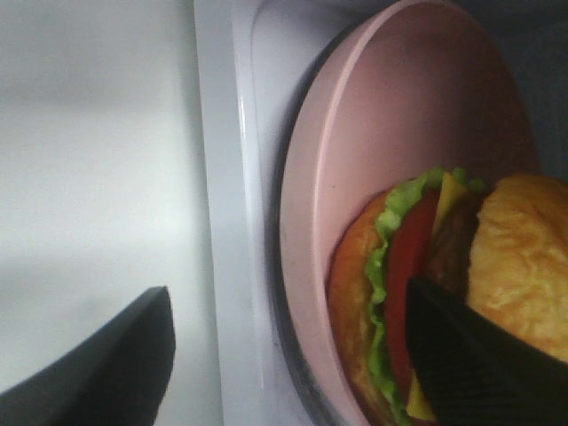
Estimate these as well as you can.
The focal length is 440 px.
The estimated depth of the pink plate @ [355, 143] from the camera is 0.200 m.
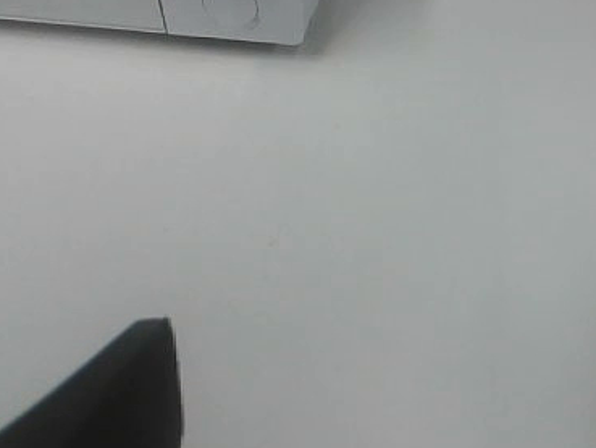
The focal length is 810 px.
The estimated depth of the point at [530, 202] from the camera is 0.456 m.
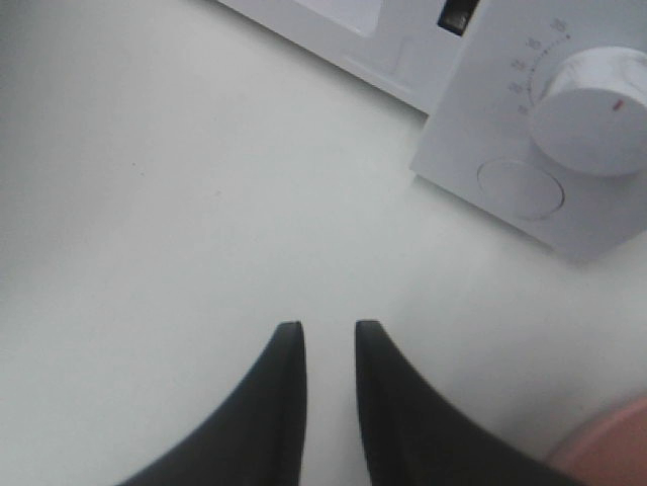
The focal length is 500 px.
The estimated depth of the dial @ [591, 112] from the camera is 0.140 m.
